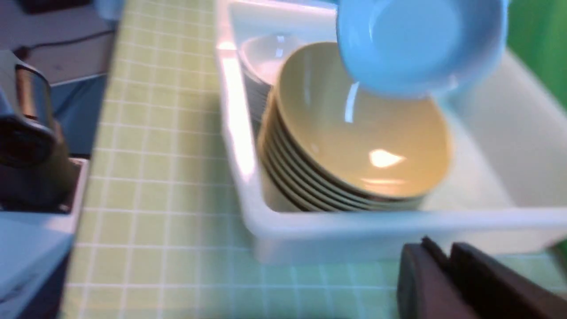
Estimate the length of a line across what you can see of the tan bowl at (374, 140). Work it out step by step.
True size ≈ 21.9 cm
Opposite edges: (278, 79), (444, 176)
Apparent size = √((444 − 278)² + (176 − 79)²) = 192 px
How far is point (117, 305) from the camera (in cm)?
43.9
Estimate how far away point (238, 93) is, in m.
0.49
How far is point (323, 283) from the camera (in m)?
0.51
